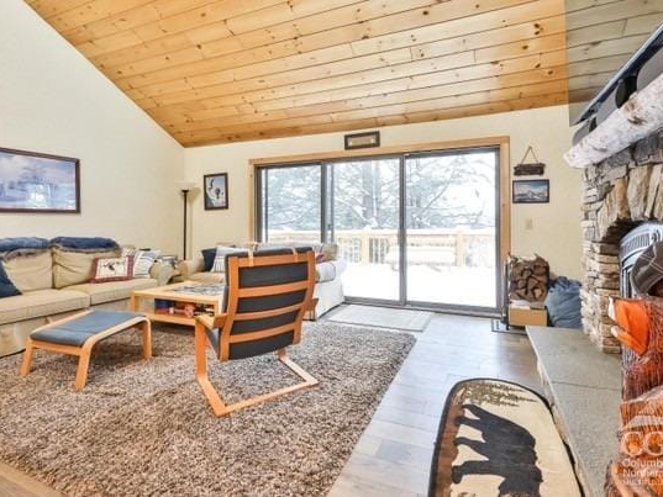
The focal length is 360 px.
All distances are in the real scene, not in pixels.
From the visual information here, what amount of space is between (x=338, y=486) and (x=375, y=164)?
12.3 ft

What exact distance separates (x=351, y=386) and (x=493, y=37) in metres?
2.99

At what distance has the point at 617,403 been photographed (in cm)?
156

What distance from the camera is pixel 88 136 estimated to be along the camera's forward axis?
4294 mm

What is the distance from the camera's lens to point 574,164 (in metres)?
2.25

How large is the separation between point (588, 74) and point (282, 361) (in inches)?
132

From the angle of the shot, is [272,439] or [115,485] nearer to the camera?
[115,485]

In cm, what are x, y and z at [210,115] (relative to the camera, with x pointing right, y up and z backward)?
(-160, 176, -471)

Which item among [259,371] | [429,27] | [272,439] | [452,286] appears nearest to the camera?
[272,439]

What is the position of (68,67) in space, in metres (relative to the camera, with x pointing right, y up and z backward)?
(-2.98, 2.06, -4.04)

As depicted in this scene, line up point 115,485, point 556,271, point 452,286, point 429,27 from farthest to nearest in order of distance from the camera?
point 452,286, point 556,271, point 429,27, point 115,485

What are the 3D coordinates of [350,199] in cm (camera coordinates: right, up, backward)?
(24, 66, -472)

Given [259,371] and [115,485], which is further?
[259,371]

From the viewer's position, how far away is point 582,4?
2.42m

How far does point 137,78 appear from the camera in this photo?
432 cm

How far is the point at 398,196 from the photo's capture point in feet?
14.5

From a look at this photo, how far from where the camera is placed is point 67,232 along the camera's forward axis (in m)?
4.13

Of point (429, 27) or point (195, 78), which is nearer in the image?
point (429, 27)

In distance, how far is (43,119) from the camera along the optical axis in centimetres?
386

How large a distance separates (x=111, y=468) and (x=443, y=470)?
1398mm

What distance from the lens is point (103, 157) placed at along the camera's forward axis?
446 cm

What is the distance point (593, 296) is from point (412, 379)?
1.32 m

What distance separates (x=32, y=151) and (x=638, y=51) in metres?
5.03
